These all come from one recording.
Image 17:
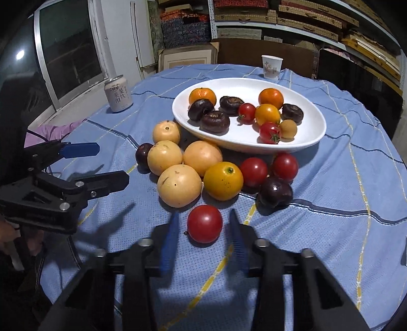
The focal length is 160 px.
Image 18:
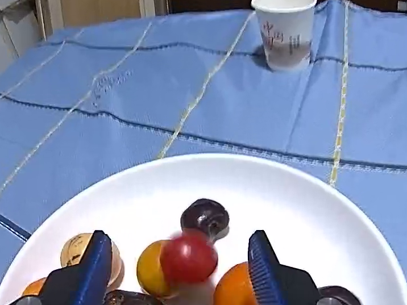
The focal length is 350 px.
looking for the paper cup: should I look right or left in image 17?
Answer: right
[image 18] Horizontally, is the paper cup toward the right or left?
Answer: right
